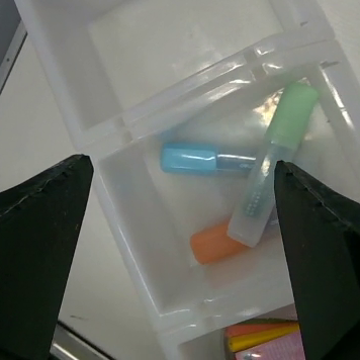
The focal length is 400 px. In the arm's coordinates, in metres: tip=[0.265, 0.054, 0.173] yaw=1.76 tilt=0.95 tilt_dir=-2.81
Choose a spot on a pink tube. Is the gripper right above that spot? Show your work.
Pink tube: pixel (272, 344)
Spot straight below the gripper: (226, 156)
Gap right in the image ≈ 0.035 m
Gap up in the image ≈ -0.122 m
Image right, in the arm's axes = (cos(yaw), sin(yaw)) = (cos(1.76), sin(1.76)) = (-0.188, 0.982)
Image up, in the arm's axes = (-sin(yaw), cos(yaw)) = (-0.982, -0.188)
Move = gap right · image right + gap up · image up = 0.035 · (-0.188, 0.982) + (-0.122) · (-0.982, -0.188) = (0.113, 0.057) m
New position = tip + move = (0.265, 0.054) + (0.113, 0.057) = (0.378, 0.111) m
Length of the move = √(0.113² + 0.057²) = 0.127 m
Lined up (within 0.02 m)? 0.127 ≥ 0.02, so no
